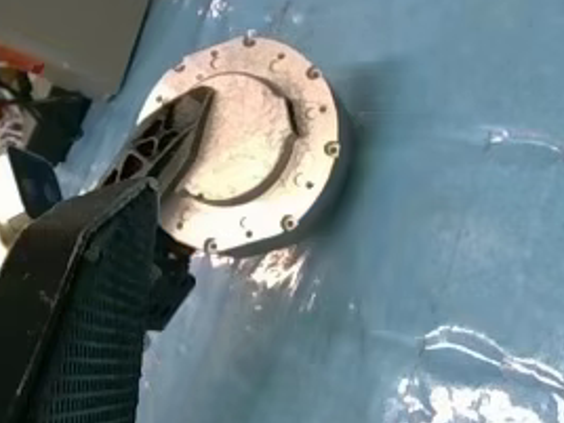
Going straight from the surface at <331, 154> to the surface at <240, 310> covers 10 cm.
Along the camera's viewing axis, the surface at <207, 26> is 63 cm out.
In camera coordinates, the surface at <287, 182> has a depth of 33 cm.
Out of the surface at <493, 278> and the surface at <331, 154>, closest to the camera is the surface at <493, 278>.
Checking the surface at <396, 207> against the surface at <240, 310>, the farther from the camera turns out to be the surface at <240, 310>.
